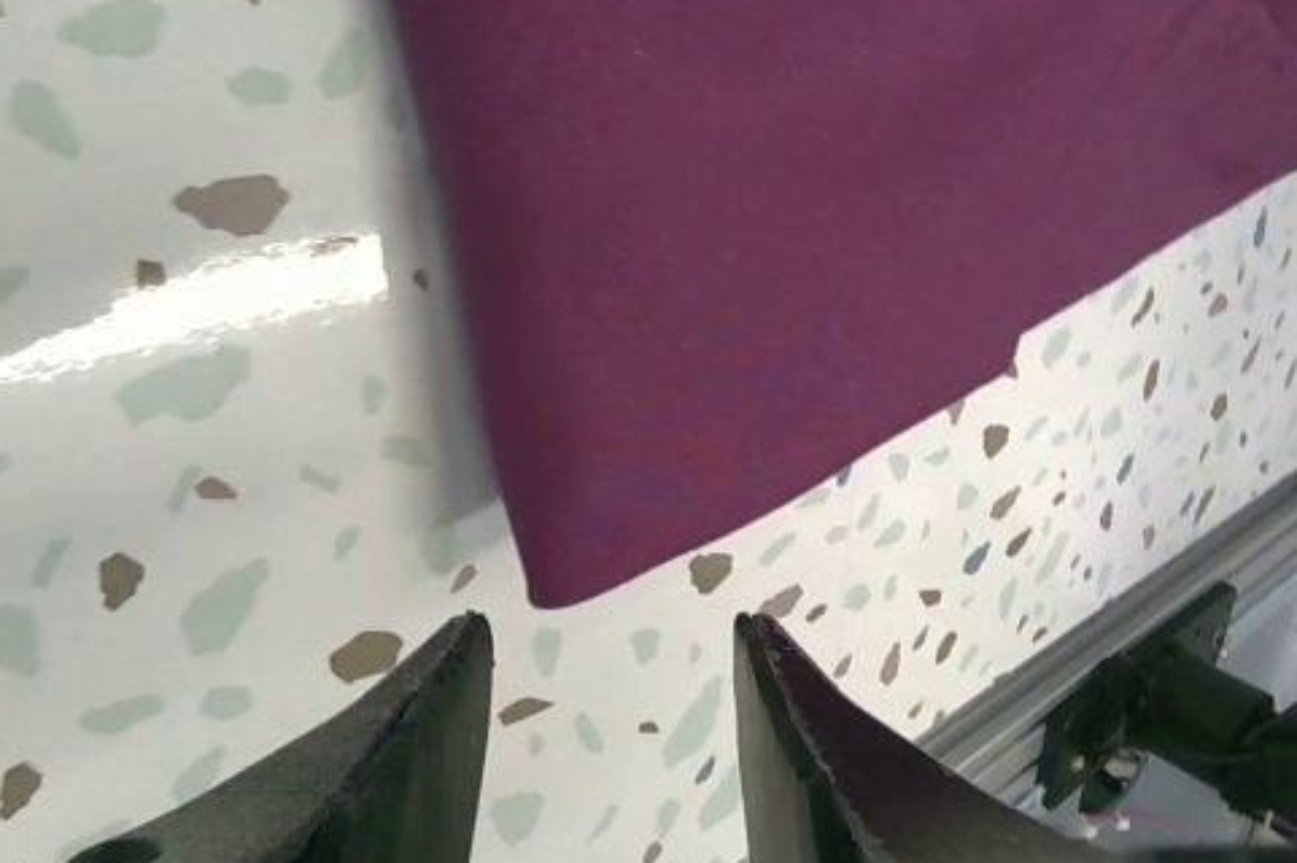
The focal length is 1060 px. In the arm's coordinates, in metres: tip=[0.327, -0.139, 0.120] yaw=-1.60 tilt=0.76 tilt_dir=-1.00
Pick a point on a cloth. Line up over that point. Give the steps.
Cloth: pixel (807, 90)
Spot straight below the gripper: (312, 392)
Gap right in the picture ≈ 0.118 m
Gap up in the picture ≈ 0.057 m
Picture right, in the arm's axes = (cos(yaw), sin(yaw)) = (cos(-1.60), sin(-1.60)) = (-0.029, -1.000)
Picture up, in the arm's axes = (-sin(yaw), cos(yaw)) = (1.000, -0.029)
Move = gap right · picture right + gap up · picture up = 0.118 · (-0.029, -1.000) + 0.057 · (1.000, -0.029) = (0.054, -0.120) m
New position = tip + move = (0.327, -0.139) + (0.054, -0.120) = (0.381, -0.259) m
Distance to move = √(0.054² + (-0.120)²) = 0.132 m
Already lined up (within 0.02 m)? 0.132 ≥ 0.02, so no
